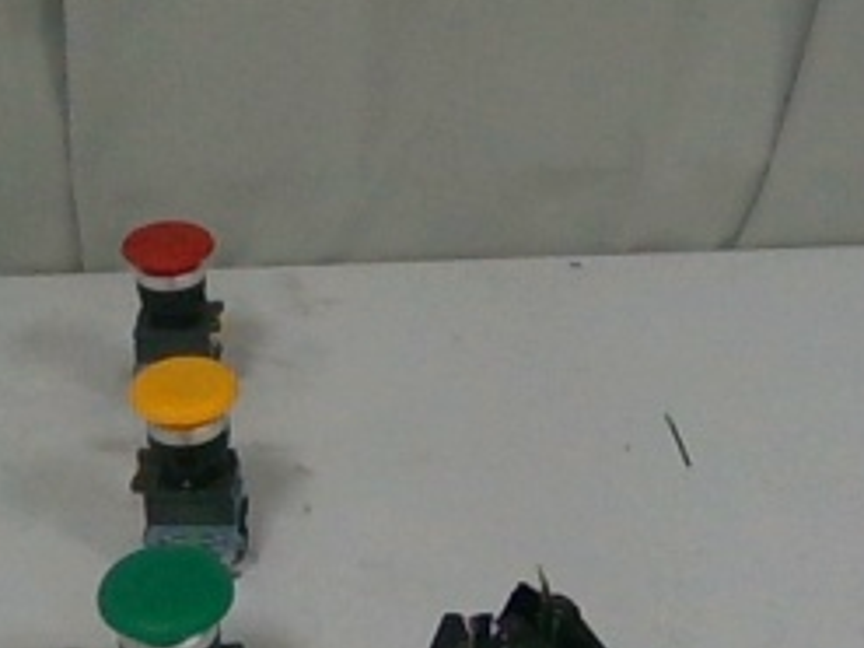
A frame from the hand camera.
> Not the length, the width: how wide is the green button @ 162,593?
Options: 70 millimetres | 20 millimetres | 37 millimetres | 131 millimetres
37 millimetres
> Between the yellow button @ 180,397 and the red button @ 162,250, which is at greater depth?
Options: the yellow button | the red button
the red button
